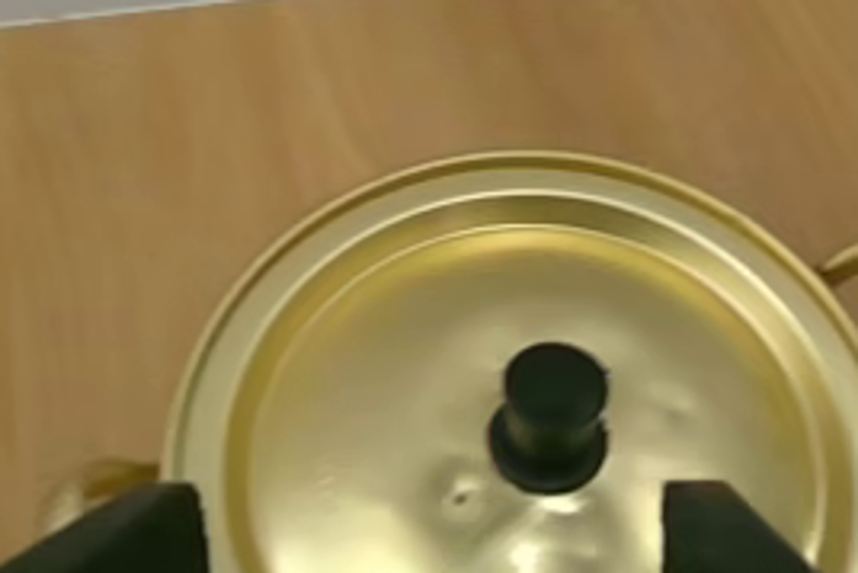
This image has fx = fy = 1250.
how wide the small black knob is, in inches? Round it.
1 in
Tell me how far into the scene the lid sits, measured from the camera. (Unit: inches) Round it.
11 in
